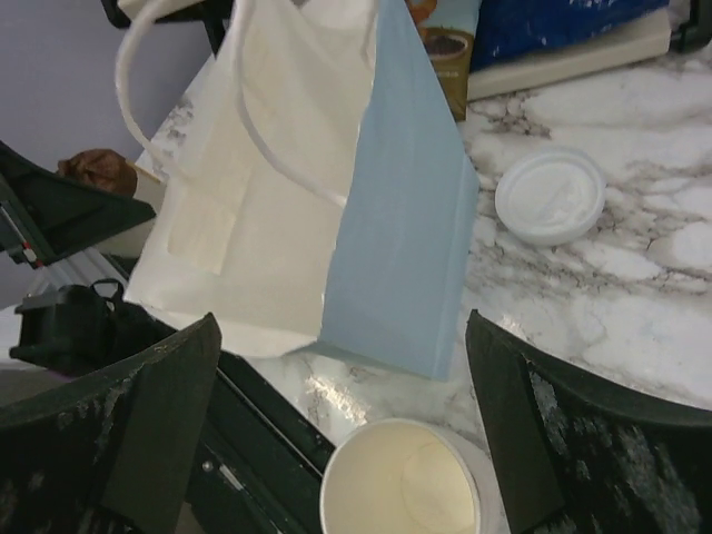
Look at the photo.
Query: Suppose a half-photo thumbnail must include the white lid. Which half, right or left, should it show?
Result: Right
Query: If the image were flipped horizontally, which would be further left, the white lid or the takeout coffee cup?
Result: The white lid
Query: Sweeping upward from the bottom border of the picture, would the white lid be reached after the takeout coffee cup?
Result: Yes
